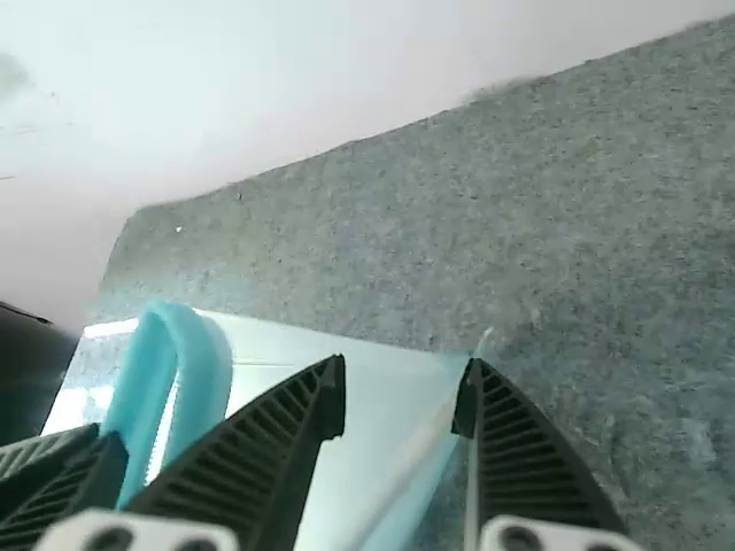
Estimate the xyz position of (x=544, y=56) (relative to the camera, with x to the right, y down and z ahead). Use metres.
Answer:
(0.133, -0.176, 0.417)

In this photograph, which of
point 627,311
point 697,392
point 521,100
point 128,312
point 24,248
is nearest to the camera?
point 697,392

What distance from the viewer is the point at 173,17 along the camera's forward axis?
16.60 inches

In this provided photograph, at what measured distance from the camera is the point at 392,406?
0.339 metres

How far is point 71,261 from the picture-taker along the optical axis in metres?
0.873

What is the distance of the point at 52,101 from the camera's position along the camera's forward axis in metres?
0.521

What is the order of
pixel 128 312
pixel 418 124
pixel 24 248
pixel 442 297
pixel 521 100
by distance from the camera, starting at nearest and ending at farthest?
1. pixel 442 297
2. pixel 521 100
3. pixel 418 124
4. pixel 128 312
5. pixel 24 248

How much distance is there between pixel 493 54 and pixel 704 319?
0.264 meters

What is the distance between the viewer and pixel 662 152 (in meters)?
0.338

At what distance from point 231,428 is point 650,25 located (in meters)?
0.416

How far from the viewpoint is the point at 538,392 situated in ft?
1.026

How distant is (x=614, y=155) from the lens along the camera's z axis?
355mm

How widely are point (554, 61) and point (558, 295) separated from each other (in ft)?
0.674

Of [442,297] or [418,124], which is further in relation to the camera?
[418,124]

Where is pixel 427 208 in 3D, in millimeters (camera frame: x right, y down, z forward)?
(41, -57, 432)

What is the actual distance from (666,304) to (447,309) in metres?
0.139

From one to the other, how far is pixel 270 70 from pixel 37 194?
42.6cm

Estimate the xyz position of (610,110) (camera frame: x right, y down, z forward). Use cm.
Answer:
(16.6, -11.9, 37.4)

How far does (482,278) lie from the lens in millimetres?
370

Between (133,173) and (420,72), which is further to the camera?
(133,173)

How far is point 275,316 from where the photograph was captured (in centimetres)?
47.3

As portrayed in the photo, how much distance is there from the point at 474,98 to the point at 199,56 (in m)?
0.245

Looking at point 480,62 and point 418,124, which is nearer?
point 480,62
